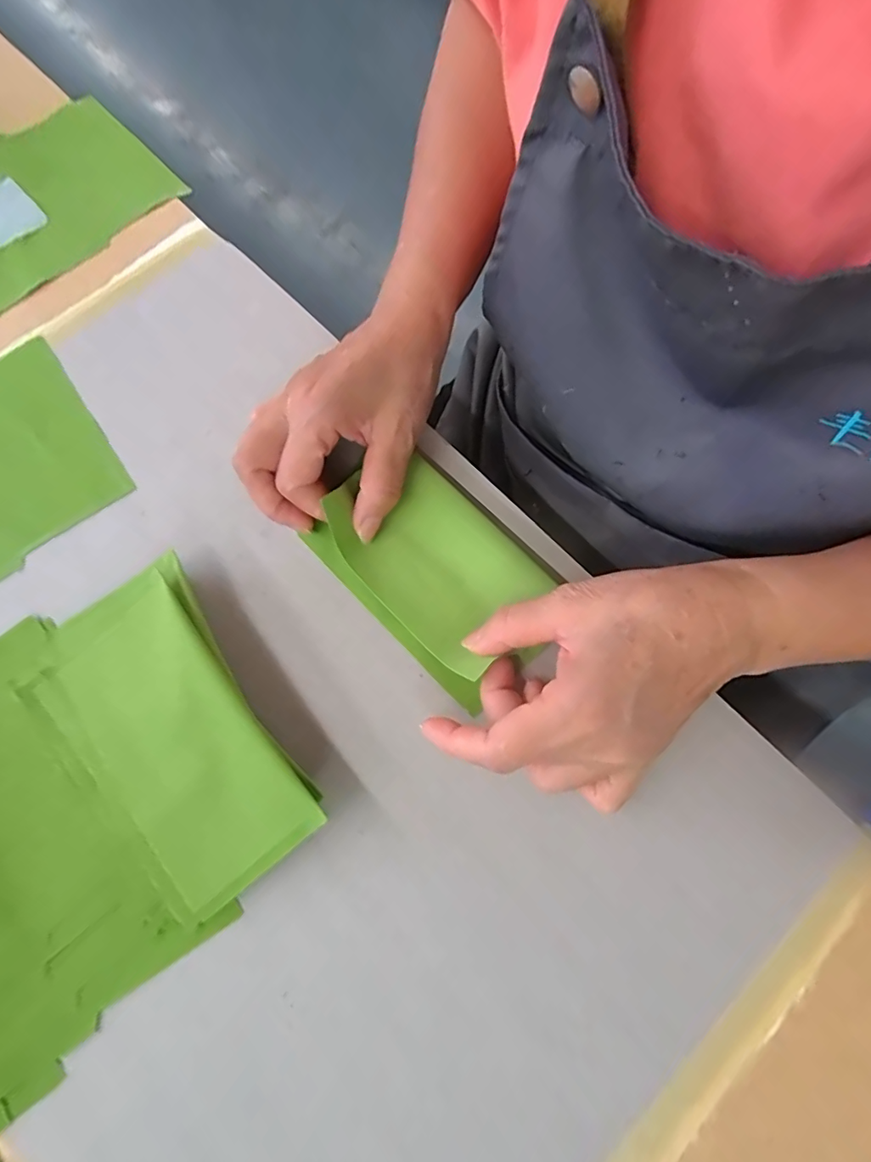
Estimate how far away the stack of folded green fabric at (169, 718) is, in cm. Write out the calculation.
Edge pixels: (87, 609), (250, 885)
True size ≈ 16.0 cm
Size in the image = √((250 - 87)² + (885 - 609)²) = 321 px
Focal length ≈ 500 px
Depth = focal length × true size / size in the image = 500 × 16.0 / 321 = 24.9 cm
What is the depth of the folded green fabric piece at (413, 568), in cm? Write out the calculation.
Edge pixels: (326, 495), (492, 661)
True size ≈ 12.8 cm
Size in the image = √((492 - 326)² + (661 - 495)²) = 235 px
Depth = focal length × true size / size in the image = 500 × 12.8 / 235 = 27.2 cm
